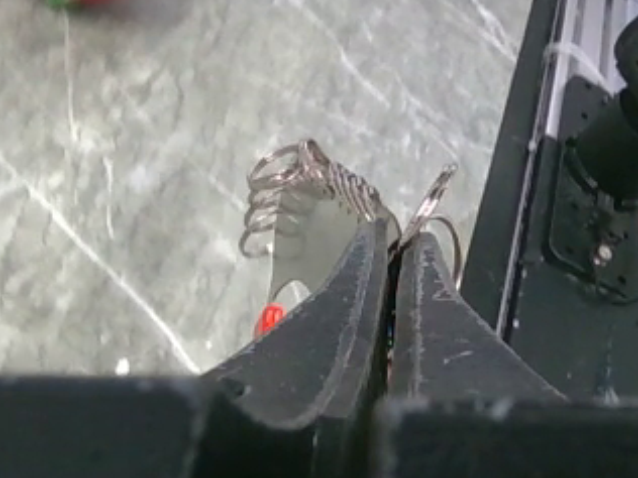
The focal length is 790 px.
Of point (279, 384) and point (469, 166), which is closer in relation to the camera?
point (279, 384)

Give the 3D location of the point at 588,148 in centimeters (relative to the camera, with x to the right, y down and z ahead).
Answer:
(18.2, -6.1, 51.3)

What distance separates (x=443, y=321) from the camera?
0.324 feet

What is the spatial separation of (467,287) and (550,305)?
0.174ft

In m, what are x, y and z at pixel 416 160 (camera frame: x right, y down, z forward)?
(0.061, -0.049, 0.486)

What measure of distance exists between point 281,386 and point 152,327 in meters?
0.290

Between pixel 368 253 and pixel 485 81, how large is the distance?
1.520 ft

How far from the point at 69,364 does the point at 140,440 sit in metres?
0.321

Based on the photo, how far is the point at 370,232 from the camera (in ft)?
0.465

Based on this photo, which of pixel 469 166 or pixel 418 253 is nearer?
pixel 418 253

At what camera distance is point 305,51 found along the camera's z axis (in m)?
0.503

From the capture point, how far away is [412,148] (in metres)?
0.491

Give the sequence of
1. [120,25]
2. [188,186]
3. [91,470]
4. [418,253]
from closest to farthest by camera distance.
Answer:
[91,470] → [418,253] → [188,186] → [120,25]

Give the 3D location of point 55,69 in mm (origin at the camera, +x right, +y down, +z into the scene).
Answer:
(-134, -88, 420)

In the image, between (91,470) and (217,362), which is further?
(217,362)

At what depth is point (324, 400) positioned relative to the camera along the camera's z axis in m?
0.075

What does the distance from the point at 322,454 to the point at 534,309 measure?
16.33 inches

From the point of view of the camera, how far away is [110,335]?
1.160 feet

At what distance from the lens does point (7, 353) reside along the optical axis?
0.334m

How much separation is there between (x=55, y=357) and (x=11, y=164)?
0.320 feet

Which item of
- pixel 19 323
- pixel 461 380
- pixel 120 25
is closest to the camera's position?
pixel 461 380

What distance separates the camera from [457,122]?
1.716 feet

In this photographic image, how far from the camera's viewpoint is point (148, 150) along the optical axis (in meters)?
0.414
